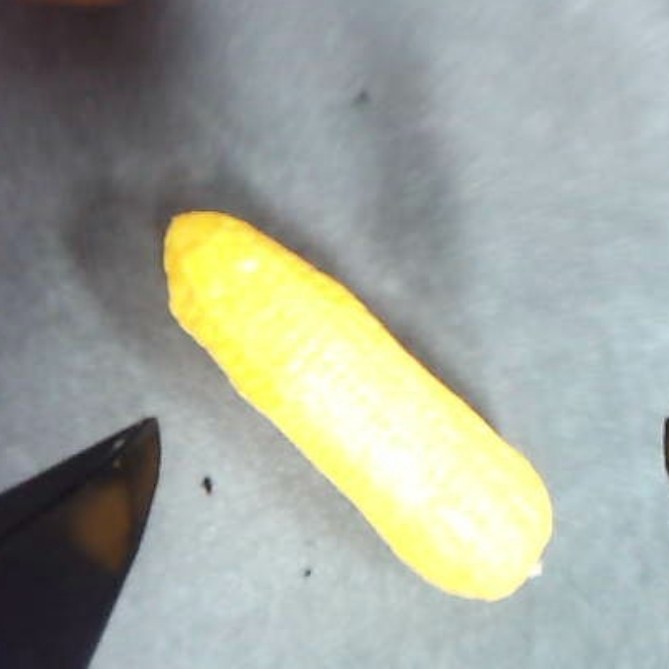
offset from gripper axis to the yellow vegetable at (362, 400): 1 centimetre left, then 2 centimetres down
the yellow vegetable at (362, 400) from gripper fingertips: 6 centimetres
